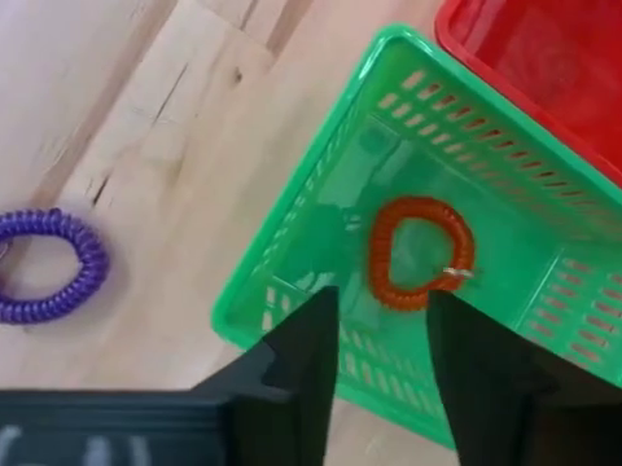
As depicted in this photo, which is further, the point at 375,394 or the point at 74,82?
the point at 74,82

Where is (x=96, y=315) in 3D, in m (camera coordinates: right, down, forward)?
(-0.087, 0.034, 0.180)

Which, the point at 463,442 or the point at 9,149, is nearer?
the point at 463,442

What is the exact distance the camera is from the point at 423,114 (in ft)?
0.532

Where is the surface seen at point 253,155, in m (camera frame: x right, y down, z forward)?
(-0.024, -0.032, 0.180)

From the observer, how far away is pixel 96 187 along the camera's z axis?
17.5cm

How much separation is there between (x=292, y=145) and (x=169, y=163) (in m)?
0.051

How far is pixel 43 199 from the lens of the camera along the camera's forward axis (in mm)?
172

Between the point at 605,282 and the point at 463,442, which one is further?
the point at 605,282

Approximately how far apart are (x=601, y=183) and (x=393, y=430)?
0.143m

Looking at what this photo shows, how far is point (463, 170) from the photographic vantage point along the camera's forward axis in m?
0.185

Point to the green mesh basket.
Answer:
(311, 233)

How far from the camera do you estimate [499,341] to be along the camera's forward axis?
72 mm

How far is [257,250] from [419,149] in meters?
0.095

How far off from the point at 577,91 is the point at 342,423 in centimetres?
19.5

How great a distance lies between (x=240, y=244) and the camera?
0.184 metres

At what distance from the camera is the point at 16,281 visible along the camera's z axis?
0.175 m

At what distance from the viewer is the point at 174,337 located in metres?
0.185
